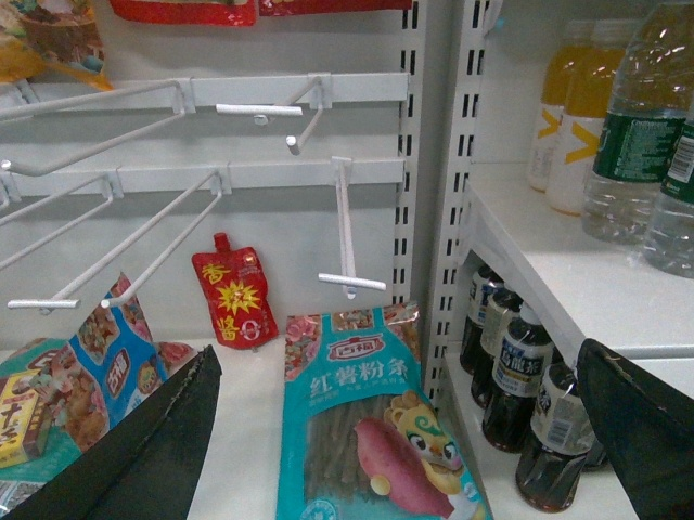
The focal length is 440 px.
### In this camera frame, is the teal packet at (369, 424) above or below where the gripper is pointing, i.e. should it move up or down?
down

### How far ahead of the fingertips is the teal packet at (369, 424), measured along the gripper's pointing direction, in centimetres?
24.1 centimeters

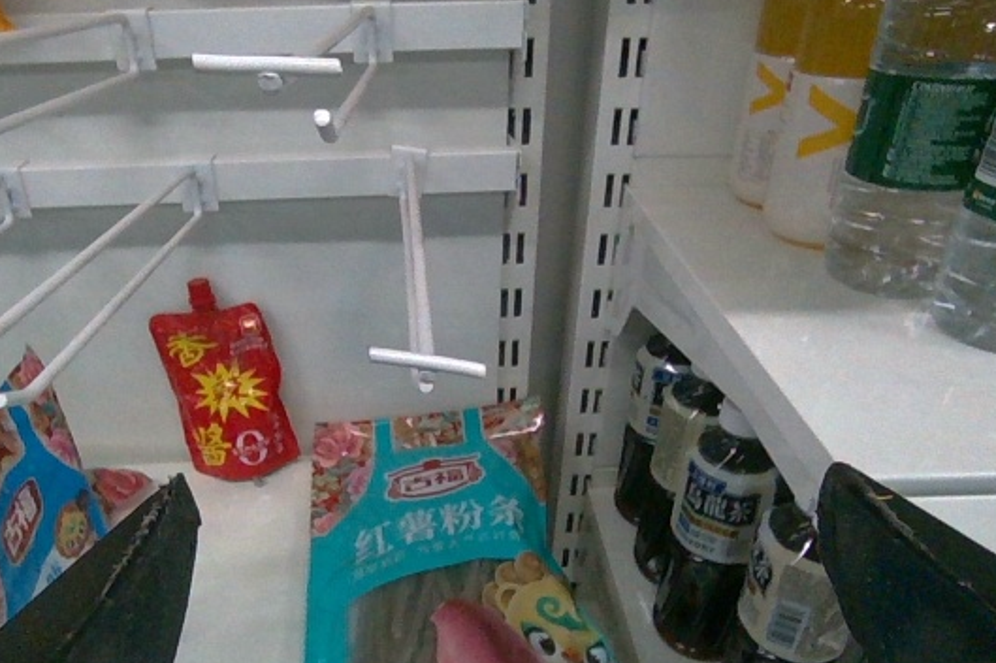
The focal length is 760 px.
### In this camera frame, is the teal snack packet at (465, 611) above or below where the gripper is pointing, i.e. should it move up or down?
down

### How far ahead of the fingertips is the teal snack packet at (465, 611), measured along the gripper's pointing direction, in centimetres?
23.9 centimeters

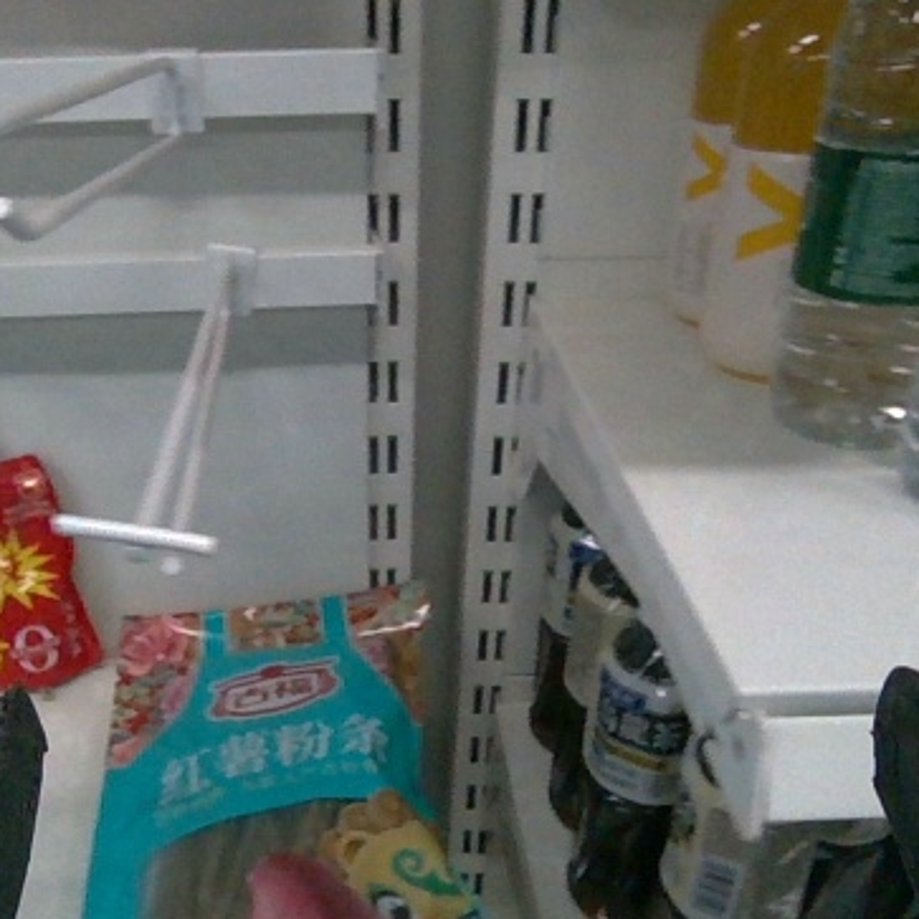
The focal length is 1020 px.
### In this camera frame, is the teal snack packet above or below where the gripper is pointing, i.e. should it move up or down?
down

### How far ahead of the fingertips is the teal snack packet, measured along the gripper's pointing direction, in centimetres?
23.0 centimeters

